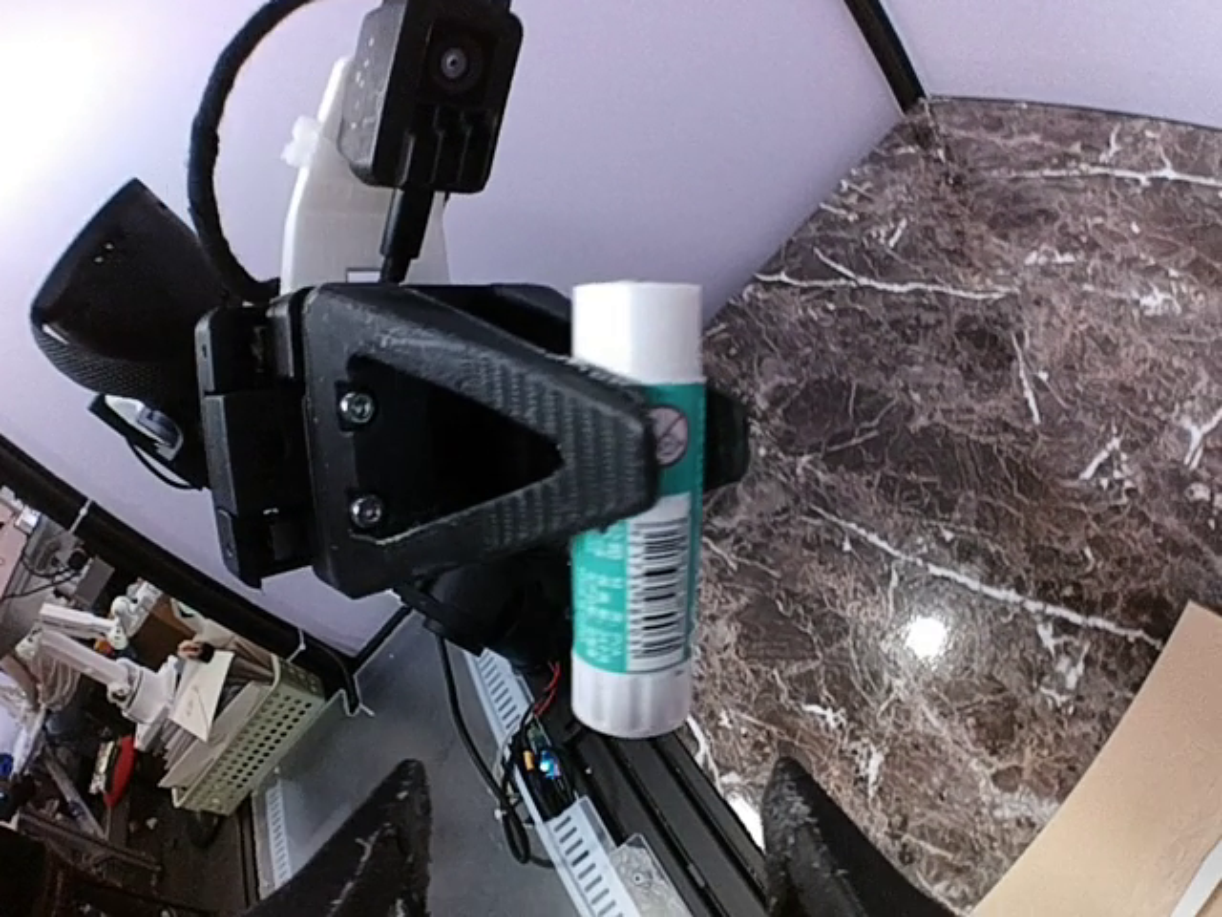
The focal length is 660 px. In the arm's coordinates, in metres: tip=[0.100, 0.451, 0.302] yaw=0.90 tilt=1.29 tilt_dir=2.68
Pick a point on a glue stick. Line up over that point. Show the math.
Glue stick: pixel (634, 329)
Where the gripper would land: (927, 879)
Error right in the image ≈ 0.031 m (measured parallel to the ground, though from here the point appears left of the landing spot)
Error up in the image ≈ 0.057 m
Image right, in the arm's axes = (cos(yaw), sin(yaw)) = (cos(0.90), sin(0.90)) = (0.622, 0.783)
Image up, in the arm's axes = (-sin(yaw), cos(yaw)) = (-0.783, 0.622)
Move = error right × image right + error up × image up = 0.031 × (0.622, 0.783) + 0.057 × (-0.783, 0.622) = (-0.025, 0.060) m
Target = tip + move = (0.100, 0.451) + (-0.025, 0.060) = (0.075, 0.511) m
Length of the move = √((-0.025)² + 0.060²) = 0.065 m
Lined up to begin with (within 0.02 m)? 0.065 ≥ 0.02, so no
